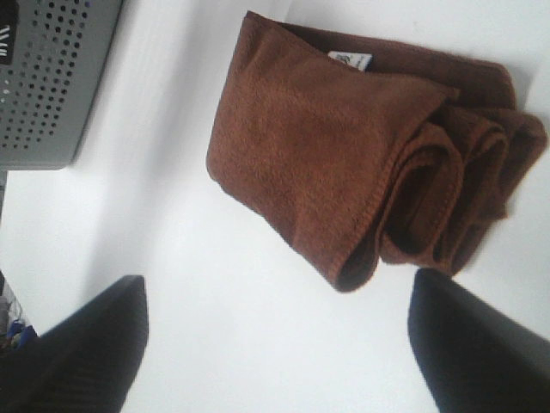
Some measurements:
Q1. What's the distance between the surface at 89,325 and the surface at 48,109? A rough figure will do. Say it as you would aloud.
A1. four hundred ten millimetres

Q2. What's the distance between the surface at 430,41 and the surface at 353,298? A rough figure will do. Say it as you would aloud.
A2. one hundred forty-nine millimetres

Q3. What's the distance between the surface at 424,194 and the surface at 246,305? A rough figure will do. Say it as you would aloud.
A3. one hundred seventy-nine millimetres

